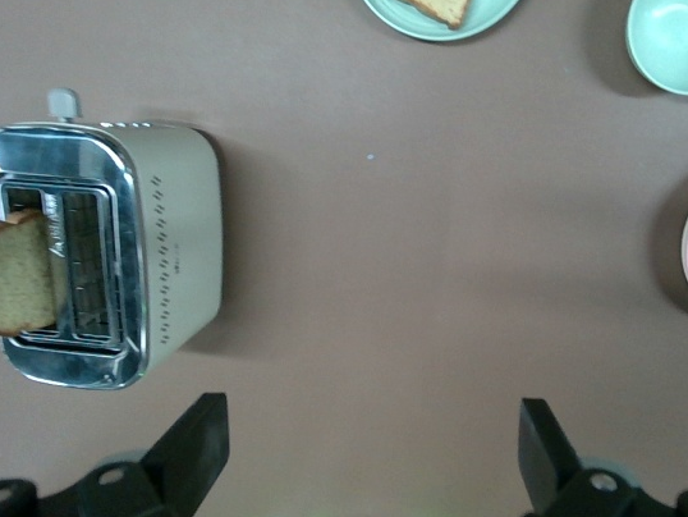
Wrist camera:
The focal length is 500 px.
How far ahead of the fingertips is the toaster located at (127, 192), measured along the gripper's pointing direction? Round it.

27 cm

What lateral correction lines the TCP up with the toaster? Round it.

left by 23 cm

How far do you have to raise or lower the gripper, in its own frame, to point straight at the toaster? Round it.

up by 8 cm

